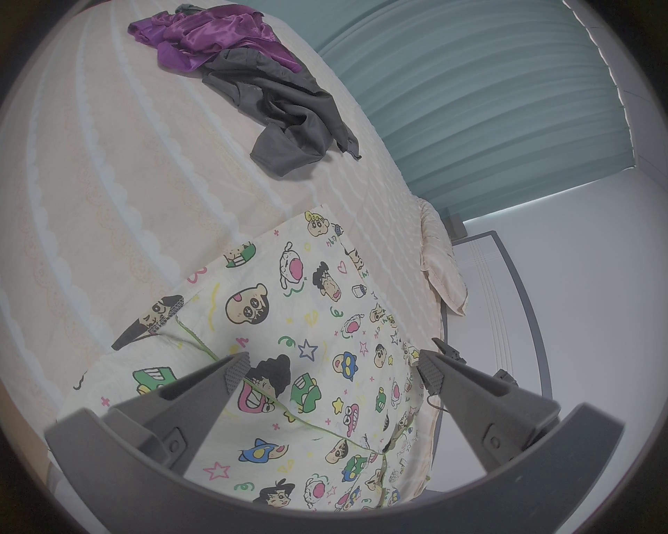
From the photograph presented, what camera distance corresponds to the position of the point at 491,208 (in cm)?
118.0

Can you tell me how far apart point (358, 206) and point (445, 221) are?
132.2 cm

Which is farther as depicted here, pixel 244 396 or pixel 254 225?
pixel 254 225

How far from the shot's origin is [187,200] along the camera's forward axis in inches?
5.56

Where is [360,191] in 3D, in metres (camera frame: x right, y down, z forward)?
(0.067, -0.194, 0.436)

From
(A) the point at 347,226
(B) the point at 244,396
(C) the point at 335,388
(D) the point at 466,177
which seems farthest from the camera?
(D) the point at 466,177

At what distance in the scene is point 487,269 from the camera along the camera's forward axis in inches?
33.31

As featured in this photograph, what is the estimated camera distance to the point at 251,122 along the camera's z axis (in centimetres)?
21.9

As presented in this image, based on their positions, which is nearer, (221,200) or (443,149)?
(221,200)

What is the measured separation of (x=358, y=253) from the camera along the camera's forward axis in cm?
34.5

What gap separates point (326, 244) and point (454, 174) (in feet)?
4.78

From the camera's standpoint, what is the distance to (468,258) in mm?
1000

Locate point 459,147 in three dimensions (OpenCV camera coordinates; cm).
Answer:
(90.8, -86.2, 98.5)

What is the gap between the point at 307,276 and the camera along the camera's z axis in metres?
0.23

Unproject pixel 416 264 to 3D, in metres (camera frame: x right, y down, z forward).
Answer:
(0.317, -0.011, 0.650)

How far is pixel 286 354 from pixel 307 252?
0.431 ft

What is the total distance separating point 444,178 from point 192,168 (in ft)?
5.18

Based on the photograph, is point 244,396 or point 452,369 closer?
point 452,369

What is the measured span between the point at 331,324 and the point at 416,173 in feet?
4.76

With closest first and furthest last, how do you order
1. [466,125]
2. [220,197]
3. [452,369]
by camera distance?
[452,369]
[220,197]
[466,125]

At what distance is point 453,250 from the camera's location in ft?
3.72

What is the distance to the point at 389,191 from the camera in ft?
2.11

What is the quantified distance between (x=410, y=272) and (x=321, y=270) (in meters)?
0.42
